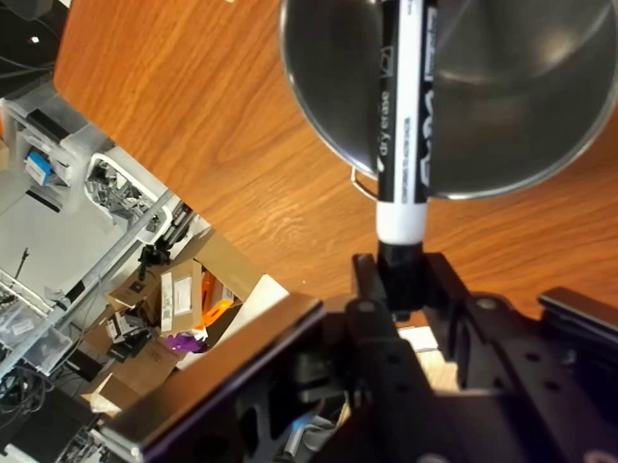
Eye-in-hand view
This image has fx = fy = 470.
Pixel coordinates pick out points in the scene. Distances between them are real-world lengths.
The spot at (369, 279) and the spot at (333, 375) sit about 0.042 meters from each other.
The camera depth at the spot at (488, 136) is 0.171 meters.
Relative to the camera, the spot at (369, 279) sits at a depth of 0.147 meters.
From the viewpoint of this photo, the spot at (220, 76) is 0.266 meters away.
The z-distance from the camera to the spot at (332, 106) is 0.172 meters.
Measured point to point, the spot at (129, 230) and the spot at (82, 148) are 0.258 meters apart.
The z-distance from the camera to the spot at (333, 375) is 0.112 meters.
